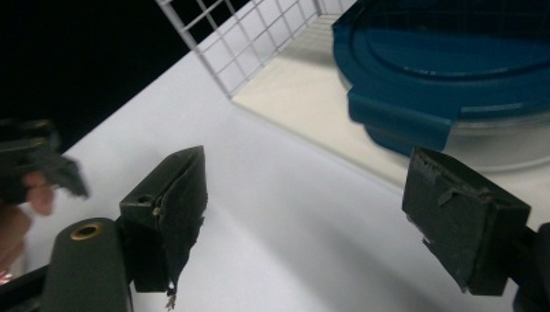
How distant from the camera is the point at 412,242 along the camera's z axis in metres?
0.171

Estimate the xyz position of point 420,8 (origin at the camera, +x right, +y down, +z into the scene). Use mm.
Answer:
(83, -84, 168)

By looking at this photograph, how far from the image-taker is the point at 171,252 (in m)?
0.072

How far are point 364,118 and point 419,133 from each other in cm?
2.7

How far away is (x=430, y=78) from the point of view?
135 mm

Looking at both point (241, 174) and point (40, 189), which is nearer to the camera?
point (40, 189)

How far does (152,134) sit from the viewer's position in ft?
1.203

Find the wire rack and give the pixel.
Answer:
[226,37]

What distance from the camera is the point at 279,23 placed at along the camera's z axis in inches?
15.56

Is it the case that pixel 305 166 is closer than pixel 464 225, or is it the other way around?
pixel 464 225

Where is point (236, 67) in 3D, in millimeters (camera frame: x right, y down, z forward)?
(-51, -115, 385)

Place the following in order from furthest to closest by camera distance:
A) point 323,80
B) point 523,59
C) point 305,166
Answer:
point 323,80 > point 305,166 > point 523,59

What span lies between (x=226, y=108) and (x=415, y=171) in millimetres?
272

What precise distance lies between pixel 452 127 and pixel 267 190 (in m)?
0.148

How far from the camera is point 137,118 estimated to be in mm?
412

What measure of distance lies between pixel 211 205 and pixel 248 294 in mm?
86

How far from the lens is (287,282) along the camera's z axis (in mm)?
186

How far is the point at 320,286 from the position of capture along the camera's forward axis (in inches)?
6.95
